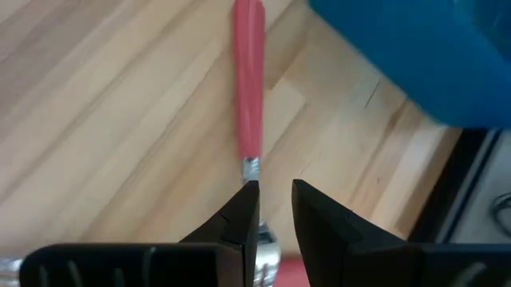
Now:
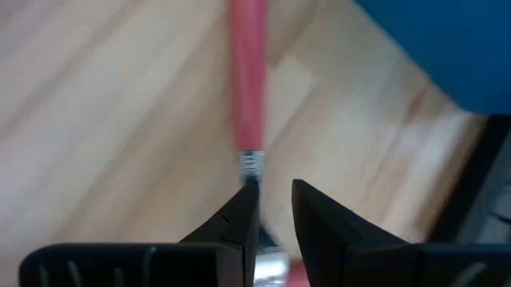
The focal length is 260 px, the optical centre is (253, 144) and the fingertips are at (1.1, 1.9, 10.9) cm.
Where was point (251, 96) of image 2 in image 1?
[250, 115]
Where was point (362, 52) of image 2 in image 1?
[347, 75]
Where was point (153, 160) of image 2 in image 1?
[167, 169]
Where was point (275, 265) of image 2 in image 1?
[267, 257]
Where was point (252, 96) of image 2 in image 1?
[251, 114]
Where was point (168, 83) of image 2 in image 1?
[182, 105]
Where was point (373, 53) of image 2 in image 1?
[356, 75]
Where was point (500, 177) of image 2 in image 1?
[475, 181]
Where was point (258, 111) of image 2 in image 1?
[256, 126]
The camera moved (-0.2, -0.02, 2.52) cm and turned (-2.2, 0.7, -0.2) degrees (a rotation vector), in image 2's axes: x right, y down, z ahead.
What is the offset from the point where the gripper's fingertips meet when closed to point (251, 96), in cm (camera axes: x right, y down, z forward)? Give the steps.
In image 1: (250, 115)
Lens distortion: small
Corrected for the turn = (250, 115) rotated by (2.2, -0.7, 0.2) degrees = (247, 105)
Disparity in y = 105 - 96 = 9 px, too small to triangulate
Depth by eye ≈ 12.2 cm
Right of the camera = (x - centre x) * depth / focal length = (251 - 253) * 12.2 / 260 = -0.1 cm
Down from the camera = (y - centre y) * depth / focal length = (96 - 144) * 12.2 / 260 = -2.3 cm
Offset = (right, down, depth) - fingertips = (-0.1, -2.3, 12.2) - (1.1, 1.9, 10.9) = (-1.2, -4.2, 1.3) cm
If I closed now, would that point be between the fingertips? no
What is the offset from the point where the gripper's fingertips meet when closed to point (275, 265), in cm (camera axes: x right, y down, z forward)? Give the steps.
In image 1: (267, 257)
Lens distortion: small
Corrected for the turn = (267, 257) rotated by (2.2, -0.7, 0.2) degrees = (263, 245)
Disparity in y = 245 - 265 = -20 px
Pixels from centre = 245 - 144 = 101 px
Depth = (focal length * move down - pixels from centre * move ahead) / disparity = (260 * (-0.02) - 101 * 2.52) / (-20) = (-5.2 - 254.52) / (-20) = -259.72 / (-20) = 13.0 cm
Right of the camera = (x - centre x) * depth / focal length = (275 - 253) * 13.0 / 260 = 1.1 cm
Down from the camera = (y - centre y) * depth / focal length = (265 - 144) * 13.0 / 260 = 6.0 cm
Offset = (right, down, depth) - fingertips = (1.1, 6.0, 13.0) - (1.1, 1.9, 10.9) = (0.0, 4.1, 2.1) cm
If I closed now, would that point be between the fingertips? no
